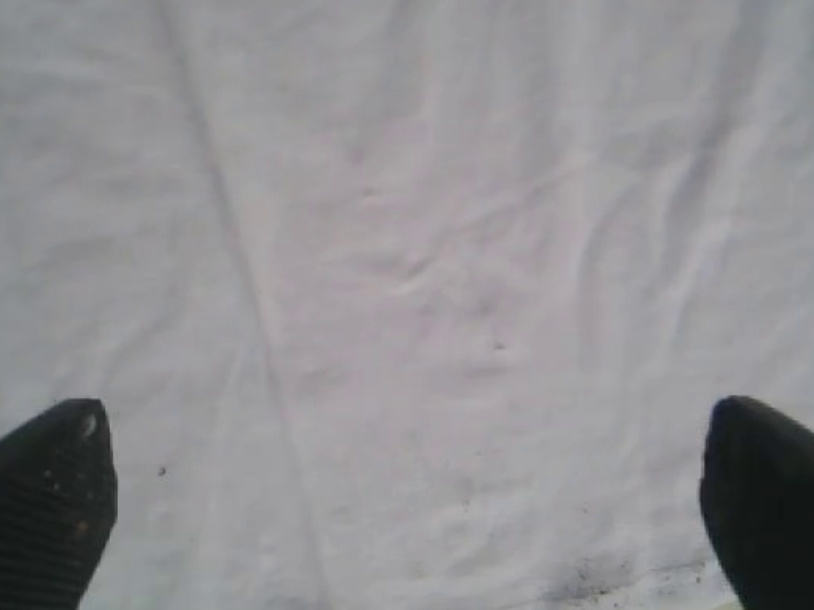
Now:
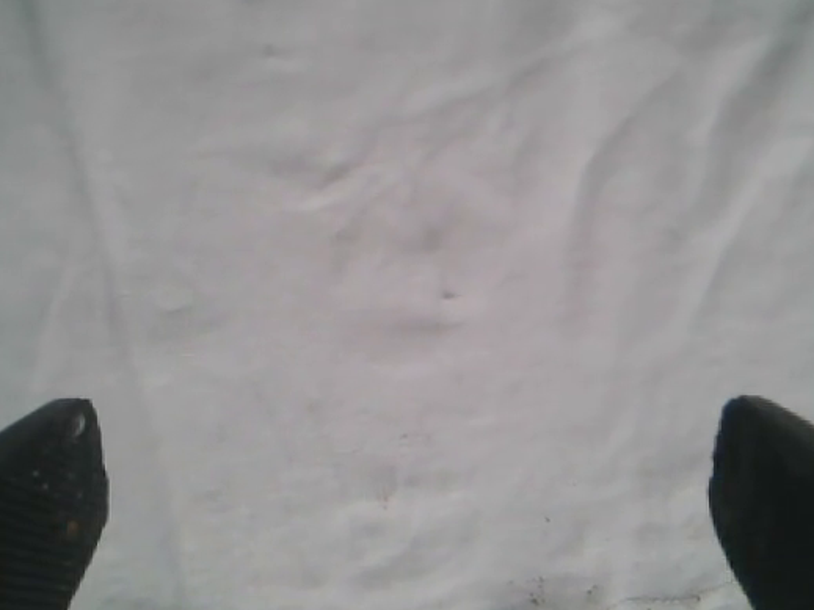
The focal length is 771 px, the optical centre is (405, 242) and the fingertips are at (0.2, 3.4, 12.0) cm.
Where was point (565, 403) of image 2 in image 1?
[588, 419]
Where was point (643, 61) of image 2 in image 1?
[613, 178]
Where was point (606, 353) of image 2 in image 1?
[613, 379]
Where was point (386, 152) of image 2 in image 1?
[449, 252]
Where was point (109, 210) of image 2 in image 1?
[267, 306]
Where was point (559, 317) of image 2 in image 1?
[576, 356]
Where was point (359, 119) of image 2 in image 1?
[430, 231]
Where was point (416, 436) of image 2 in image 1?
[486, 453]
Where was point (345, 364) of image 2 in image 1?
[432, 402]
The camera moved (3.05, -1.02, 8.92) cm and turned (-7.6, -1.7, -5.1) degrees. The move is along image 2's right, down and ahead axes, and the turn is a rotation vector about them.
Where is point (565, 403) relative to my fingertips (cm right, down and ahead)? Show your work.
Same point in image 1: (588, 419)
Lens distortion: small
With the camera's turn undone = (588, 419) rotated by (7.6, 1.7, 5.1) degrees = (596, 331)
Shift in y = 331 - 403 = -72 px
Pixels from centre = 331 - 242 = 89 px
Depth = (focal length × move down - pixels from centre × move ahead) / shift = (771 × (-1.02) - 89 × 8.92) / (-72) = (-786.42 - 793.88) / (-72) = -1580.3 / (-72) = 21.9 cm
Right of the camera = (x - centre x) × depth / focal length = (565 - 405) × 21.9 / 771 = 4.5 cm
Down from the camera = (y - centre y) × depth / focal length = (403 - 242) × 21.9 / 771 = 4.6 cm
Offset = (right, down, depth) - fingertips = (4.5, 4.6, 21.9) - (0.2, 3.4, 12.0) = (4.3, 1.2, 9.9) cm
If I closed now, would that point be between the fingertips? no
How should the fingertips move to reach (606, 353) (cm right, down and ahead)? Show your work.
Same point in image 1: (613, 379)
Lens distortion: small
With the camera's turn undone = (613, 379) rotated by (7.6, 1.7, 5.1) degrees = (626, 295)
Shift in y = 295 - 353 = -58 px
Pixels from centre = 295 - 242 = 53 px
Depth = (focal length × move down - pixels from centre × move ahead) / shift = (771 × (-1.02) - 53 × 8.92) / (-58) = (-786.42 - 472.76) / (-58) = -1259.18 / (-58) = 21.7 cm
Right of the camera = (x - centre x) × depth / focal length = (606 - 405) × 21.7 / 771 = 5.7 cm
Down from the camera = (y - centre y) × depth / focal length = (353 - 242) × 21.7 / 771 = 3.1 cm
Offset = (right, down, depth) - fingertips = (5.7, 3.1, 21.7) - (0.2, 3.4, 12.0) = (5.5, -0.3, 9.7) cm
If I closed now, would that point be between the fingertips? no
